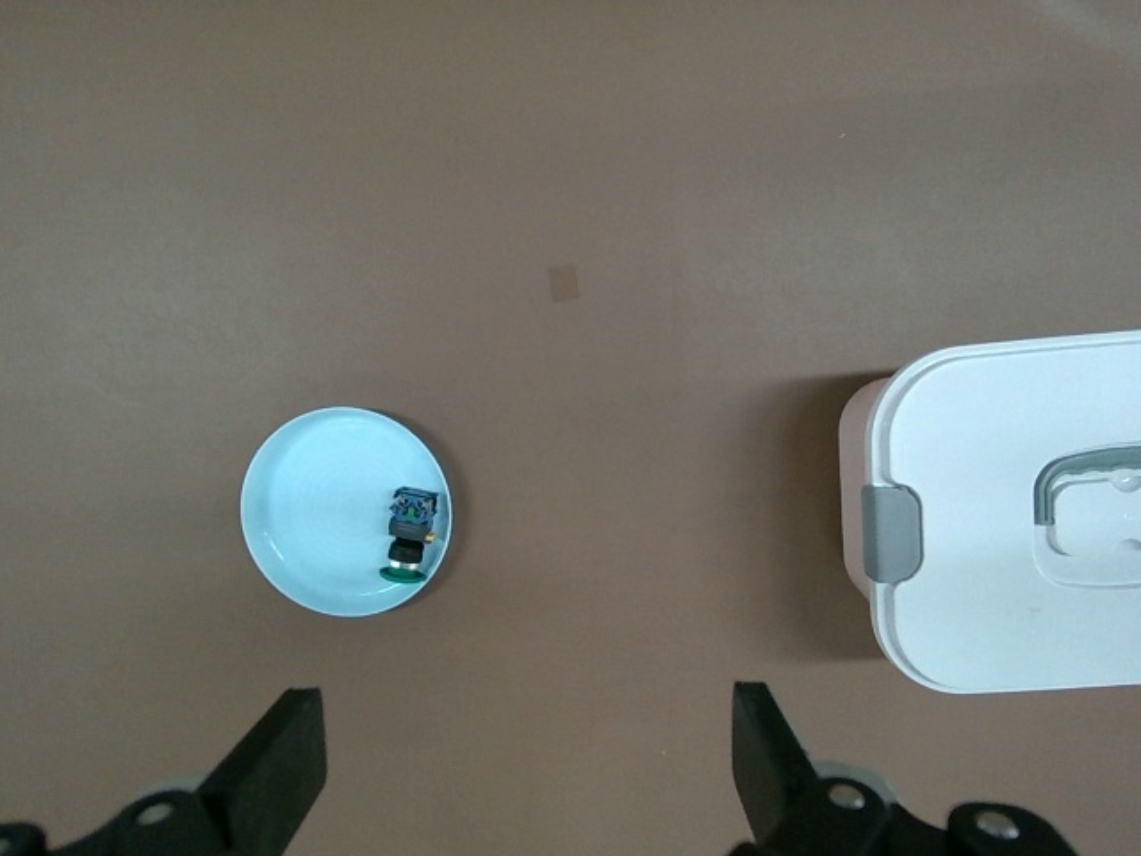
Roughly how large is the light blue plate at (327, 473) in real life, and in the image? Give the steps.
True size ≈ 18.4 cm
Edges: (345, 407), (345, 616)
Size in the image = 616 − 407 = 209 px
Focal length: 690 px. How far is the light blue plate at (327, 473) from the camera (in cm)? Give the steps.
Distance from the camera = focal length × true size / size in the image = 690 × 18.4 / 209 = 60.7 cm
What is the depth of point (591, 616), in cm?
62.1
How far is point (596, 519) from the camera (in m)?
0.613
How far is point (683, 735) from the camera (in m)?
0.630
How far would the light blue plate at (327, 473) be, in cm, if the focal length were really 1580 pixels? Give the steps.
Distance from the camera = focal length × true size / size in the image = 1580 × 18.4 / 209 = 139.1 cm
